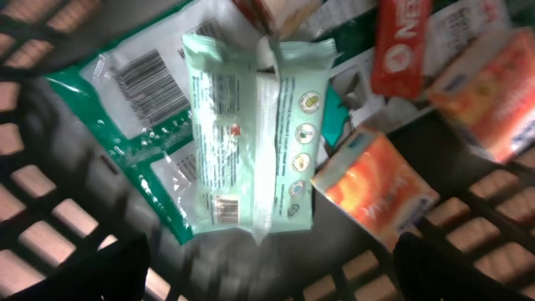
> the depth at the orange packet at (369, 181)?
16.5 cm.
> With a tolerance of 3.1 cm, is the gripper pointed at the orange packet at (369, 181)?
No.
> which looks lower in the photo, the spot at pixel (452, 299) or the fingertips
The spot at pixel (452, 299).
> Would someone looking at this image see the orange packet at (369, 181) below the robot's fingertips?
No.
